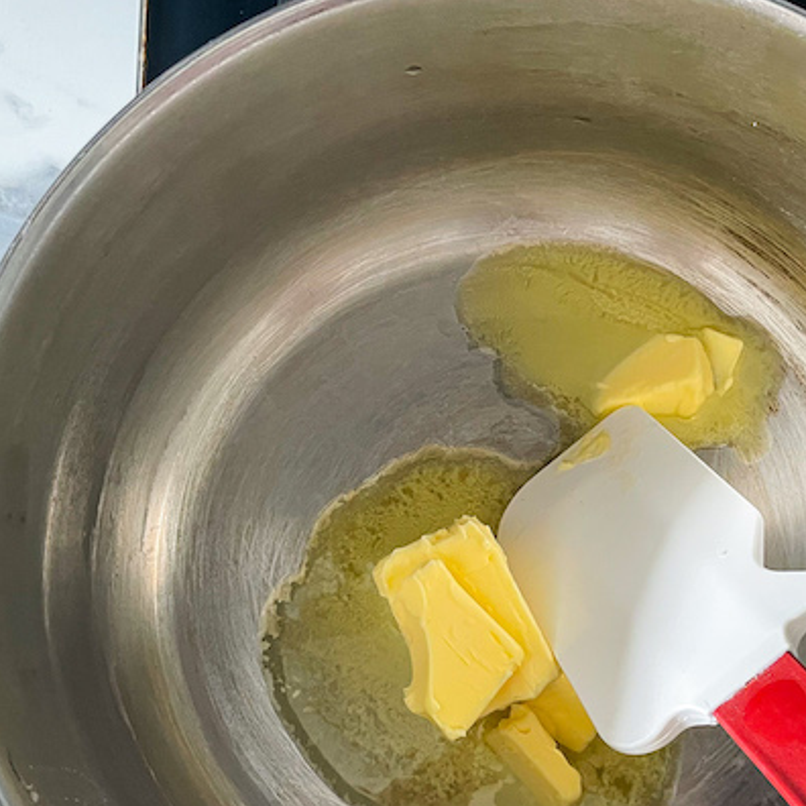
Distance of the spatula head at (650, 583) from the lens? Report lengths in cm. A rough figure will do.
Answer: 38 centimeters
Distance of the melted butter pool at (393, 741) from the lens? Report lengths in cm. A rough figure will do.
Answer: 41 centimeters
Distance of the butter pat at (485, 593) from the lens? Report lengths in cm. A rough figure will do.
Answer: 38 centimeters
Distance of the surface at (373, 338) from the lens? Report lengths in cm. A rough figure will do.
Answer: 44 centimeters
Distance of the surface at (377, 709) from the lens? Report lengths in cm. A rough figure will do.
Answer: 41 centimeters
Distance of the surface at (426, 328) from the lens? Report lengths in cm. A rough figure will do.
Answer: 44 centimeters
